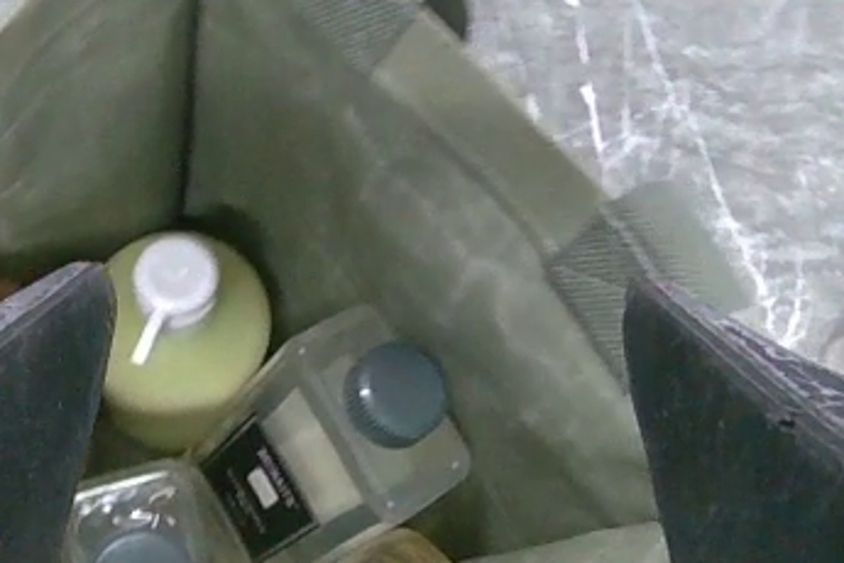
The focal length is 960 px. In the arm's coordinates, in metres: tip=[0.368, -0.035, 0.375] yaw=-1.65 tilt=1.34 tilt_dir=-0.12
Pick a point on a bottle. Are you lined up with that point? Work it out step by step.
Bottle: pixel (341, 441)
Where the gripper would land if lowered straight down: (261, 512)
Offset right in the image ≈ 0.023 m
Offset up in the image ≈ 0.017 m
Image right, in the arm's axes = (cos(yaw), sin(yaw)) = (cos(-1.65), sin(-1.65)) = (-0.079, -0.997)
Image up, in the arm's axes = (-sin(yaw), cos(yaw)) = (0.997, -0.079)
Move = offset right × image right + offset up × image up = 0.023 × (-0.079, -0.997) + 0.017 × (0.997, -0.079) = (0.015, -0.024) m
Goal = tip + move = (0.368, -0.035) + (0.015, -0.024) = (0.383, -0.059) m
Length of the move = √(0.015² + (-0.024)²) = 0.028 m
Lined up (within 0.02 m)? 0.028 ≥ 0.02, so no
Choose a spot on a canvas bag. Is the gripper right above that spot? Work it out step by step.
Canvas bag: pixel (238, 64)
Where the gripper would land if lowered straight down: (261, 512)
Offset right in the image ≈ -0.025 m
Offset up in the image ≈ 0.135 m
Image right, in the arm's axes = (cos(yaw), sin(yaw)) = (cos(-1.65), sin(-1.65)) = (-0.079, -0.997)
Image up, in the arm's axes = (-sin(yaw), cos(yaw)) = (0.997, -0.079)
Move = offset right × image right + offset up × image up = -0.025 × (-0.079, -0.997) + 0.135 × (0.997, -0.079) = (0.137, 0.014) m
Goal = tip + move = (0.368, -0.035) + (0.137, 0.014) = (0.505, -0.021) m
Length of the move = √(0.137² + 0.014²) = 0.138 m
Lined up (within 0.02 m)? 0.138 ≥ 0.02, so no
